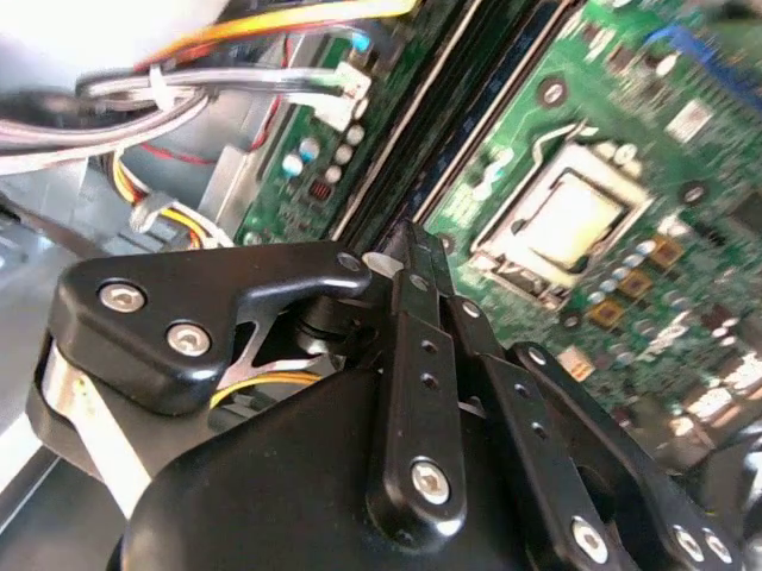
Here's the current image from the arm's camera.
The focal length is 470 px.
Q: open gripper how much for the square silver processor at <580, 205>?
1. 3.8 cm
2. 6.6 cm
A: 2. 6.6 cm
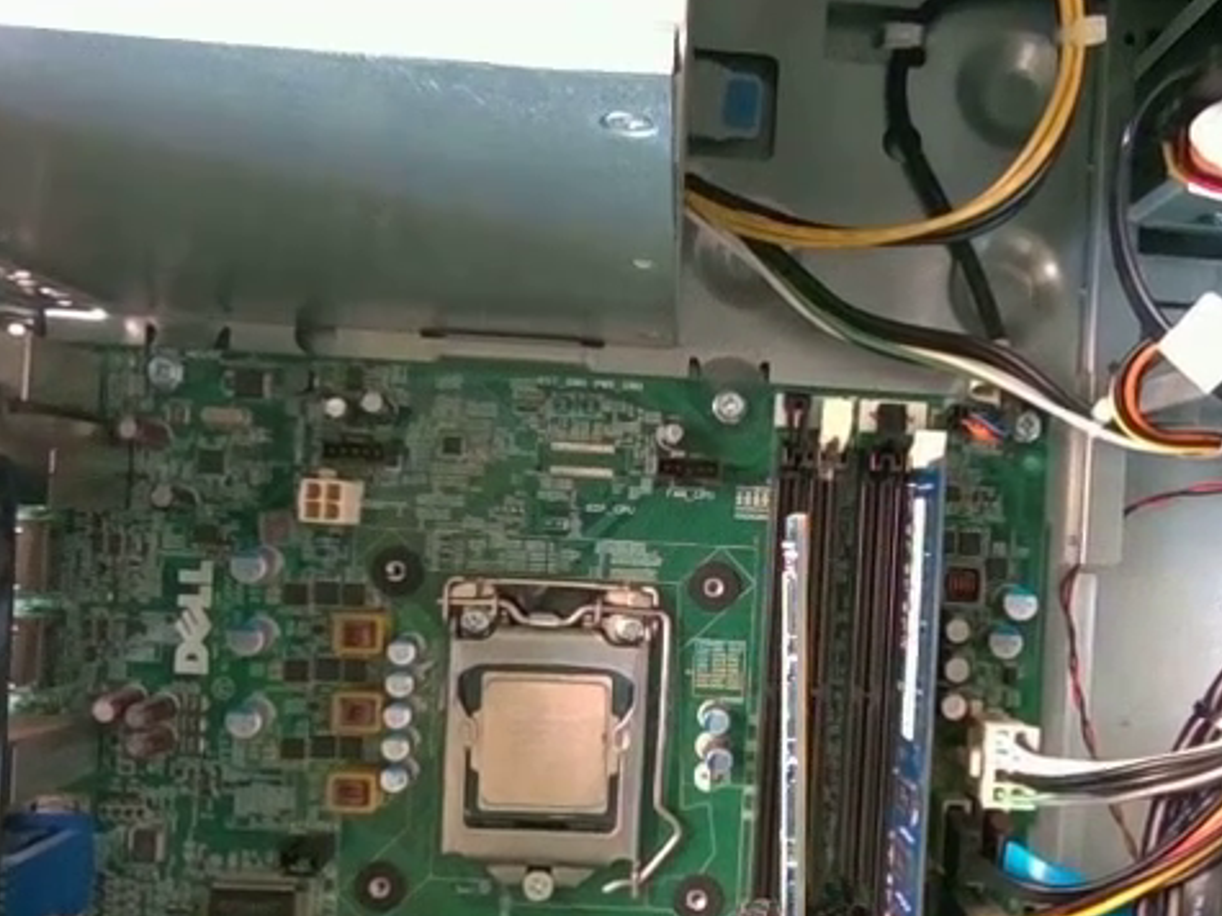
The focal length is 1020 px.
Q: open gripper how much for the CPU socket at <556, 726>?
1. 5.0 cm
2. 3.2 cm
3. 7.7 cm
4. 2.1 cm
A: 1. 5.0 cm
